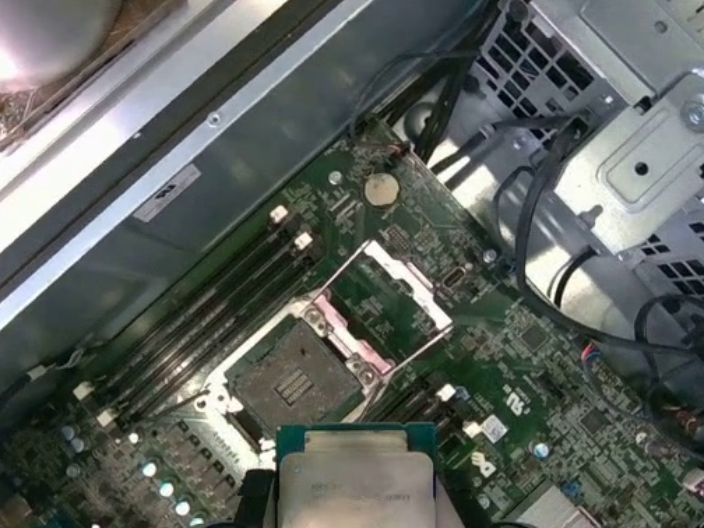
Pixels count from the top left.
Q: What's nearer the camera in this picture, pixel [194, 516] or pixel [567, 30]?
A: Pixel [567, 30].
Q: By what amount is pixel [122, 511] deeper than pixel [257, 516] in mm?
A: 183 mm.
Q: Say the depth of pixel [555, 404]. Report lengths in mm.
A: 322 mm.
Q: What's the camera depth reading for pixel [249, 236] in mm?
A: 323 mm.
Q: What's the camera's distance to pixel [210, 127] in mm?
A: 178 mm.
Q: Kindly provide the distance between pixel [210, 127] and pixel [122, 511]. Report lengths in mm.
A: 243 mm.
